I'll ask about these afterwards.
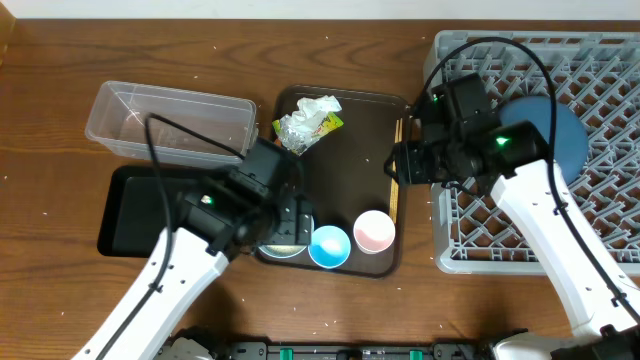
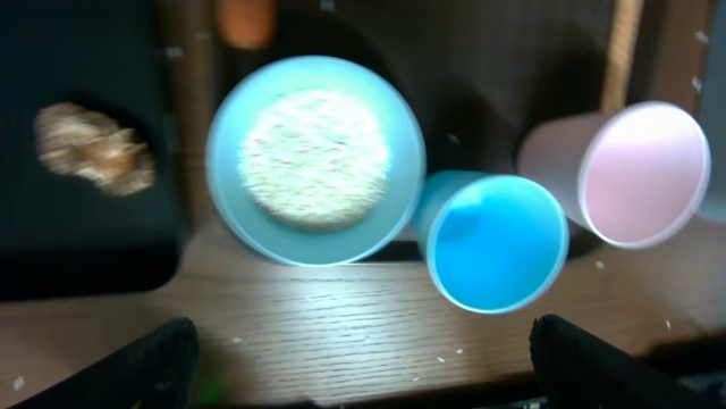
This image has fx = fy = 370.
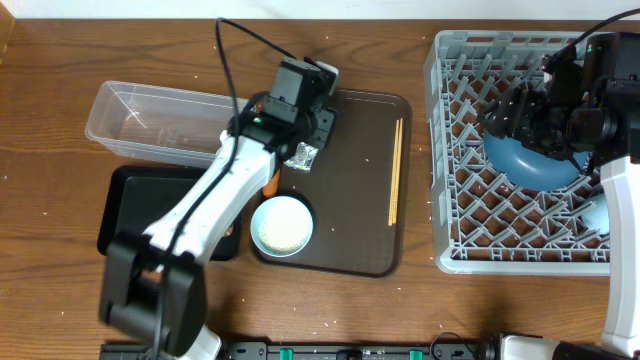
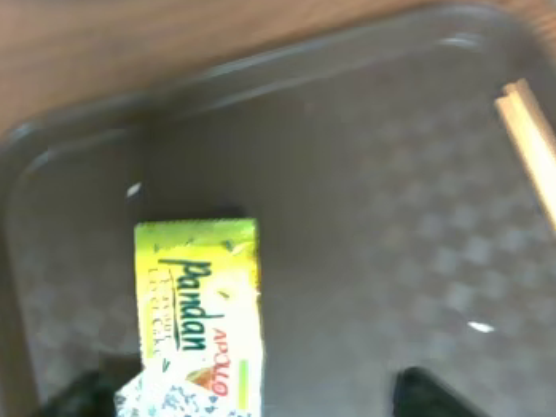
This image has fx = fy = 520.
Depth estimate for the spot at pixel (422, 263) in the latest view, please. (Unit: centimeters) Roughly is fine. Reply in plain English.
Depth: 25 centimetres.
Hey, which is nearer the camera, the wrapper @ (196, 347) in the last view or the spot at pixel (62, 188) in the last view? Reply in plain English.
Pretty sure it's the wrapper @ (196, 347) in the last view.
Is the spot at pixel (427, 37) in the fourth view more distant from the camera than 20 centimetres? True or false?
True.
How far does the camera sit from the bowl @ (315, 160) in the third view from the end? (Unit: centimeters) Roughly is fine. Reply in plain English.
Depth: 24 centimetres.
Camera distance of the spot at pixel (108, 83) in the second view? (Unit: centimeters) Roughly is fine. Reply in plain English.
It's about 23 centimetres away.
